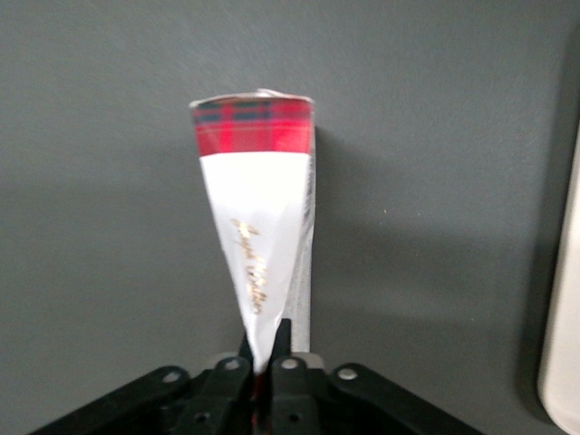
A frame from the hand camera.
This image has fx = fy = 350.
The surface at (397,207) and the box located at (256,208): which of them is farther from the lens? Answer: The surface at (397,207).
Kindly provide the distance between the box located at (256,208) and the surface at (304,388). Answer: 5.9 cm.
How far from the camera would you say the surface at (197,316) is? Answer: 24.1 cm.
If I'm looking through this camera, how far away is the surface at (304,388)? Answer: 10.1 cm.
Give me the range from the camera to the surface at (84,346). Answer: 25.3 cm.
What is the Euclidean distance between the surface at (309,76) and the surface at (397,207)? Answer: 9.6 cm.
